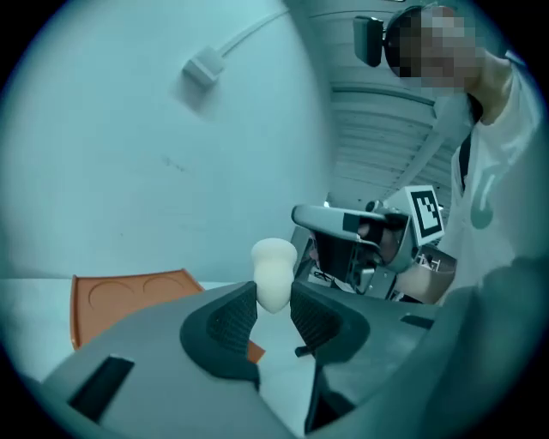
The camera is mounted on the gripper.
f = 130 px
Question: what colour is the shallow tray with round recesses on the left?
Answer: Orange-brown

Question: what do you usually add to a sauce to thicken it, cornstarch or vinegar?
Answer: Cornstarch

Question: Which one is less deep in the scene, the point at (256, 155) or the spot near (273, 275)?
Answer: The spot near (273, 275).

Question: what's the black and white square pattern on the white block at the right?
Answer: A fiducial marker

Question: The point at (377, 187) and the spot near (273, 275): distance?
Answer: 335.4 cm.

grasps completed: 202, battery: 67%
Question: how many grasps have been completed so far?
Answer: 202 grasps

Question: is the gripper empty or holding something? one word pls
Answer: Holding

